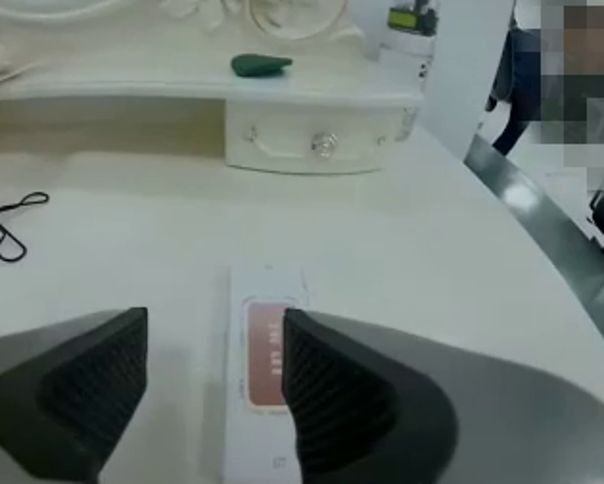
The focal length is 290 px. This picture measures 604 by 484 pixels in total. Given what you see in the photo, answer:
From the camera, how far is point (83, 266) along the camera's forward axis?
16.4 centimetres

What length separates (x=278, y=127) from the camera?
0.783ft

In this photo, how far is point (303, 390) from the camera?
9.4 cm

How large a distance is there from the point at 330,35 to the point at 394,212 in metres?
0.209

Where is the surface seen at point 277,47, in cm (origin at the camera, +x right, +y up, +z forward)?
(-1.8, 21.6, 27.9)

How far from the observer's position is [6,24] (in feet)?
0.519

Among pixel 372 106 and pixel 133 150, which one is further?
pixel 133 150

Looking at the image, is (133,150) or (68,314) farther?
(133,150)

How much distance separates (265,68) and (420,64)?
0.201 m

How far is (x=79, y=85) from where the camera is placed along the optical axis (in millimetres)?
172

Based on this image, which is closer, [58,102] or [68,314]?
[68,314]

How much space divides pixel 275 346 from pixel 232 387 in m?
0.029

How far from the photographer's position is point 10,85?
15.1cm

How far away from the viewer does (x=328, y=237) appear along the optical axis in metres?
0.230

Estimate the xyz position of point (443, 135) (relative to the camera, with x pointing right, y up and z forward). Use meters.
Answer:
(0.249, 0.167, 0.473)

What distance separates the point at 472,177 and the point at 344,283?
0.777ft

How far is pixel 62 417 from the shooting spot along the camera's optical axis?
0.052 meters

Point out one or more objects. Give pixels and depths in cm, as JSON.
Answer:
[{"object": "flat packet", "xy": [265, 385], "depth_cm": 13.7}]
